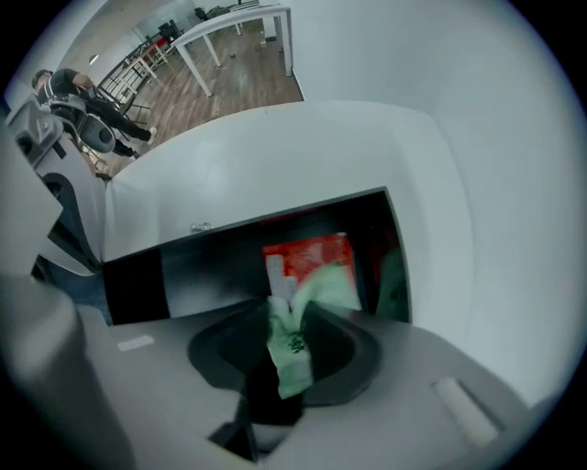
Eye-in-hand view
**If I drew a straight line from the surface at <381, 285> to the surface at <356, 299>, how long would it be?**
34 mm

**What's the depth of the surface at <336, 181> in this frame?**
120 mm

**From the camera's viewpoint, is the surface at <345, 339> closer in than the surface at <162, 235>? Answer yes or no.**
yes

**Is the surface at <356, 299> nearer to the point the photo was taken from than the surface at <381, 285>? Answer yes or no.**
no

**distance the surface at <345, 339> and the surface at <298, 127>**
181 mm

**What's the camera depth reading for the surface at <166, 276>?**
118 mm

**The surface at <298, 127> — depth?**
127 mm

